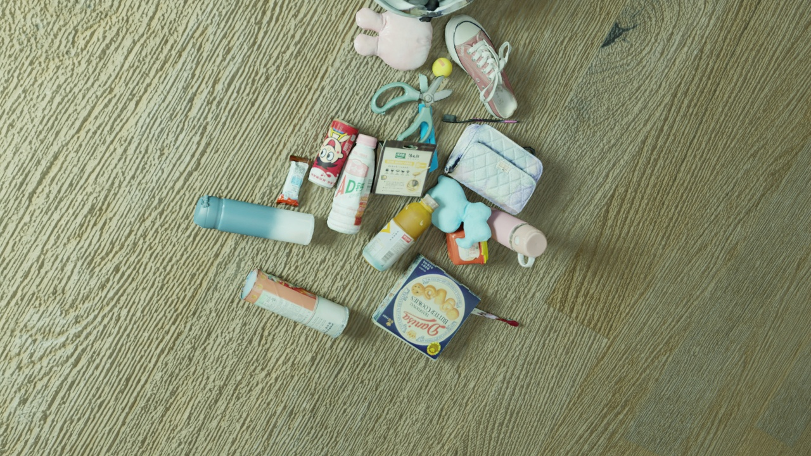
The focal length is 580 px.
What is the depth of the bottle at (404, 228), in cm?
121.2
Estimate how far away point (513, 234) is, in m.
1.212
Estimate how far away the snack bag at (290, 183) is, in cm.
113.8
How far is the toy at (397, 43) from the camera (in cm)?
111.9
